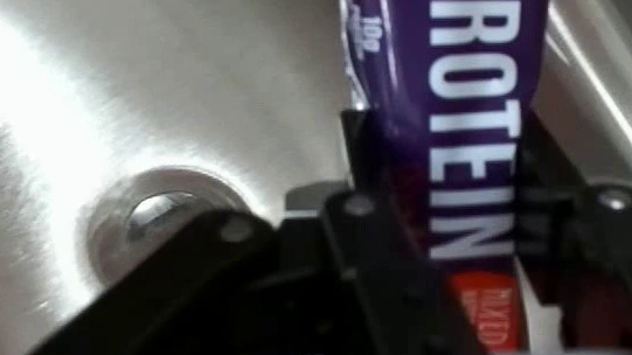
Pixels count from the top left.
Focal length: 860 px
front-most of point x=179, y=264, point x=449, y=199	Point x=179, y=264.
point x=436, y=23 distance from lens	13.6 cm.
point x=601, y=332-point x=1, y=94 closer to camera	Point x=601, y=332.
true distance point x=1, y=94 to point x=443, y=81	18.3 cm.
